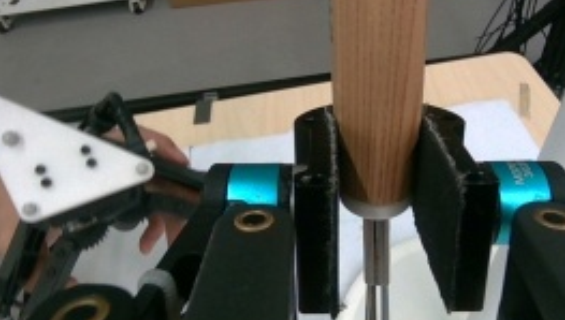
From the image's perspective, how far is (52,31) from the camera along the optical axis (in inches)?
79.84

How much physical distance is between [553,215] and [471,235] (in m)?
0.013

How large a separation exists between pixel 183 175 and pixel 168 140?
0.036 metres

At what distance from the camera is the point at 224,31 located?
1.879 m

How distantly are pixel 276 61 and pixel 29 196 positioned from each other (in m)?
1.532

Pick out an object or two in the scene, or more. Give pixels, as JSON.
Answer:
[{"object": "wooden handle", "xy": [377, 33]}]

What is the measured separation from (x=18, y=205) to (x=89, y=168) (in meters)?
0.034

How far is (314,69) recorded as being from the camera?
165.2 centimetres

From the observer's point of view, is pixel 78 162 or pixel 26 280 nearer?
pixel 78 162

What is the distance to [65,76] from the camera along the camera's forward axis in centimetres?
180.7

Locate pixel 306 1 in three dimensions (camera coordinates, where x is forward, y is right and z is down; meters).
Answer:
(1.951, 0.102, -0.679)

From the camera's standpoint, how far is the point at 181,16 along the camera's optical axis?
1987mm

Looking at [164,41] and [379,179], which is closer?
[379,179]

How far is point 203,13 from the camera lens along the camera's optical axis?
197.6 cm

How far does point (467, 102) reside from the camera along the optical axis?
22.11 inches

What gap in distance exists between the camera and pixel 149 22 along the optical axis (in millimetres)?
1983

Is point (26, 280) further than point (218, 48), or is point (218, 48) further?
point (218, 48)

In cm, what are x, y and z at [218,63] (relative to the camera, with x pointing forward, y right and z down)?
(174.6, -23.6, -36.1)
